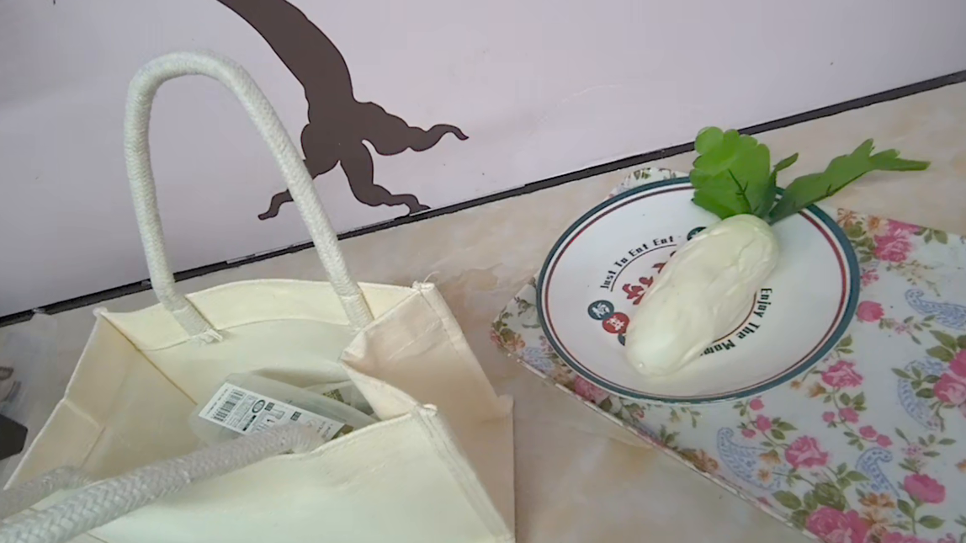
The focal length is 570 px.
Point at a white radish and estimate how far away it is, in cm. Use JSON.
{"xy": [698, 300], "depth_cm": 33.6}
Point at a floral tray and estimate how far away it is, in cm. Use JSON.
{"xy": [905, 447], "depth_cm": 29.3}
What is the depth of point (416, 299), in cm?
27.8
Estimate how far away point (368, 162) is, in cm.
59.3
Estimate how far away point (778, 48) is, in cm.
50.3
